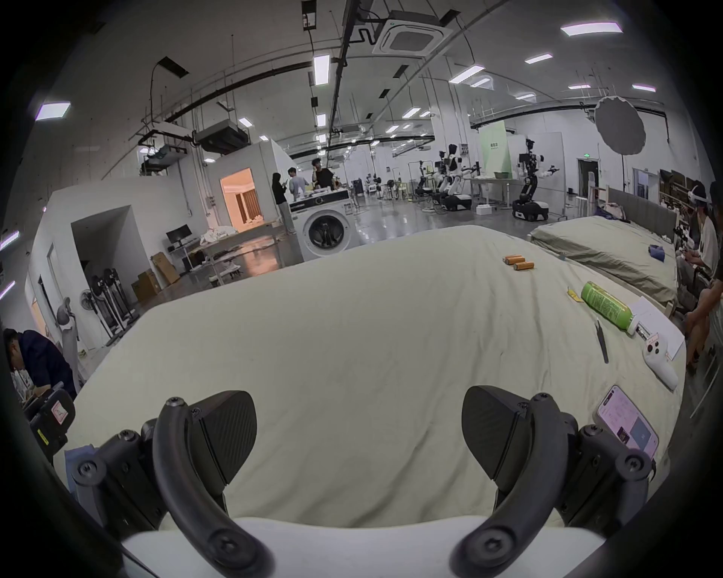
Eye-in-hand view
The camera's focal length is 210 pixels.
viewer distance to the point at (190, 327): 59.9 cm
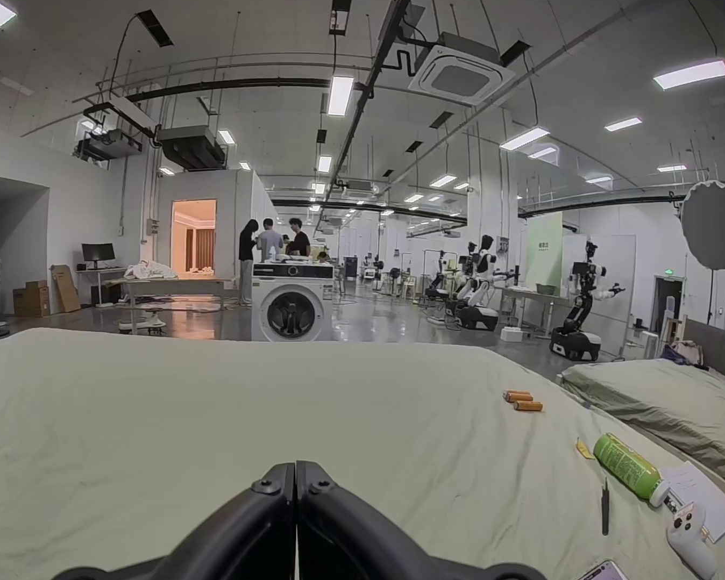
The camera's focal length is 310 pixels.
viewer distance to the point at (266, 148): 833.0 cm
